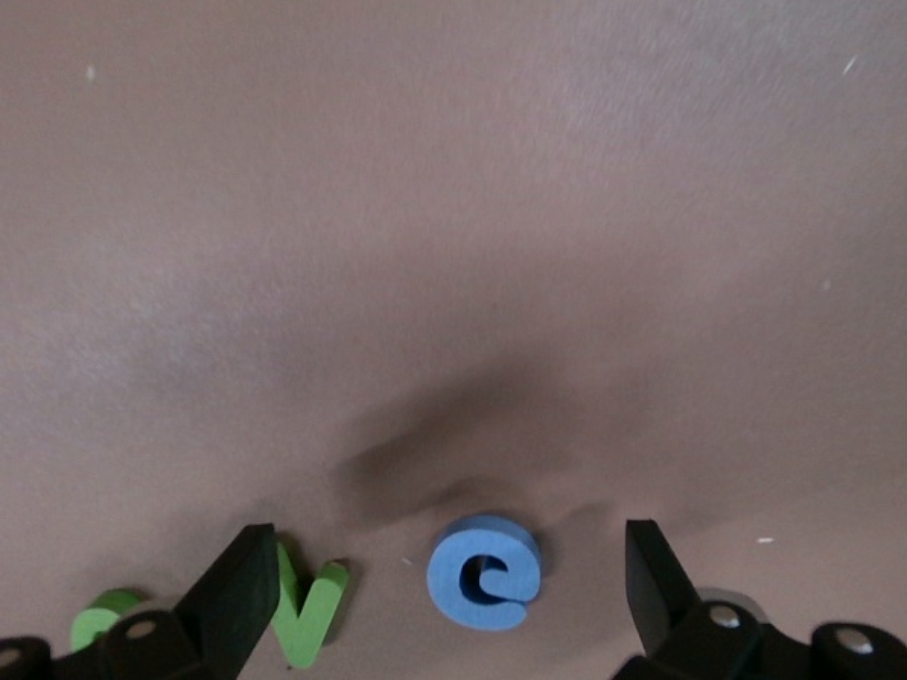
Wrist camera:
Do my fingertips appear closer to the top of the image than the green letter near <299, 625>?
Yes.
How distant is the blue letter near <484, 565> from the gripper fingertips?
approx 15 mm
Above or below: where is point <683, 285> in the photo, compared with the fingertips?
In the photo, point <683, 285> is above the fingertips.
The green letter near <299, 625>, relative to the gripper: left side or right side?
Should be left.
